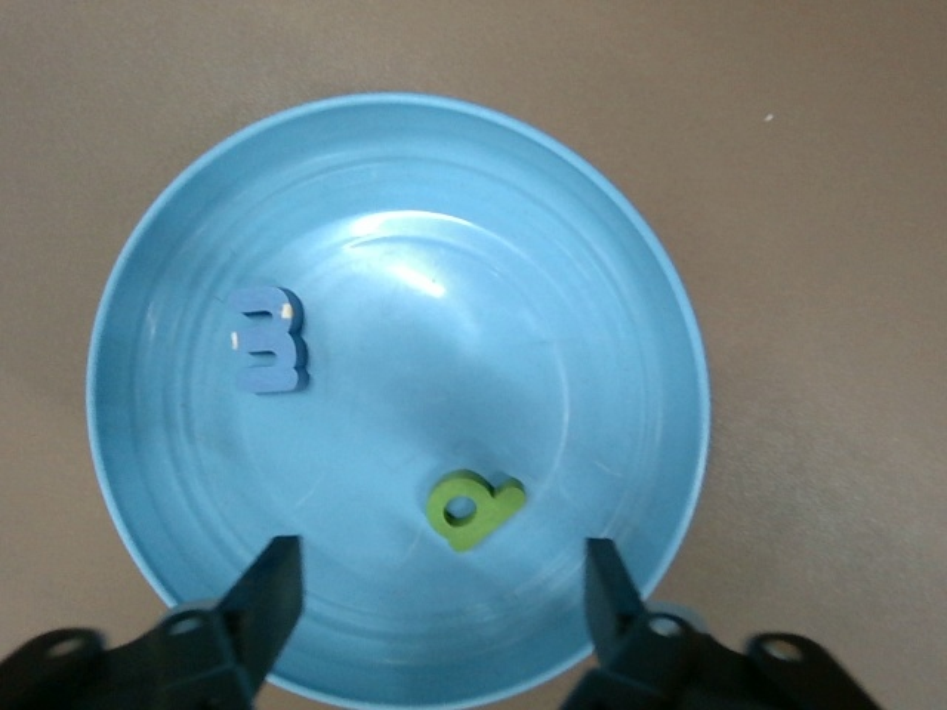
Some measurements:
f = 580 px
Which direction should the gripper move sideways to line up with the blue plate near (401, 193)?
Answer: Left.
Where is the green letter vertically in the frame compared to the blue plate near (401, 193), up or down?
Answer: Down.
